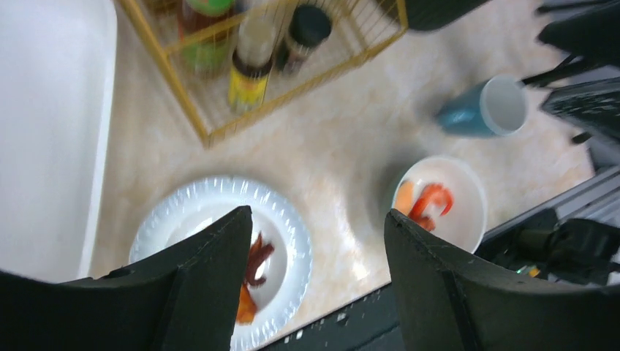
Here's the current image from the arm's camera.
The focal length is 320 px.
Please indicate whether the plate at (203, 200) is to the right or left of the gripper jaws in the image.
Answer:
left
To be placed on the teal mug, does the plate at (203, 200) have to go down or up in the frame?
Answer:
up
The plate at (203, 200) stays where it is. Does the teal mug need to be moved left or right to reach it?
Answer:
left
